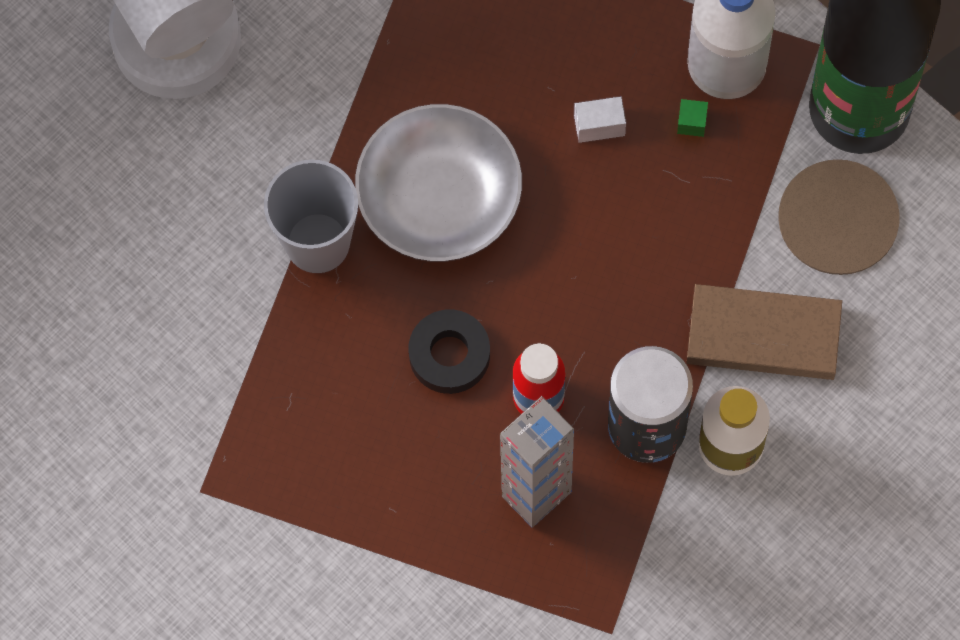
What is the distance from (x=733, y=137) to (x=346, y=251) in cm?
34.8

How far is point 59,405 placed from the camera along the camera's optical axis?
117.67 inches

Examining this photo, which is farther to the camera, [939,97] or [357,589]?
[939,97]

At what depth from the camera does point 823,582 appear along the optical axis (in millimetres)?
2933

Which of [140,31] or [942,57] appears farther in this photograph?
[942,57]

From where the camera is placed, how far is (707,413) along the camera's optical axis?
2893mm

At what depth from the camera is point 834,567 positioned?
9.635 ft

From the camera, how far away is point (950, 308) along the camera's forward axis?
3.004m

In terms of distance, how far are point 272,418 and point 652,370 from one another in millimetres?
337

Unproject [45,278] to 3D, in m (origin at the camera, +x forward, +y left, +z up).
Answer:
(3.024, 0.369, 0.035)

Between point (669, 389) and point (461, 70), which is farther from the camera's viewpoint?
point (461, 70)

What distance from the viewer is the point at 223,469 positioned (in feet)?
9.741

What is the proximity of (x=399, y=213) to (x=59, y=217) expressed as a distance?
291 mm

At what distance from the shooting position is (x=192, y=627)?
2929 millimetres

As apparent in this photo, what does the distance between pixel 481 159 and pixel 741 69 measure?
9.25 inches

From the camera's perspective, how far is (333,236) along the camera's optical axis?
119.15 inches

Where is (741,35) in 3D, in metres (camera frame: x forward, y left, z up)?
(2.950, -0.217, 0.236)
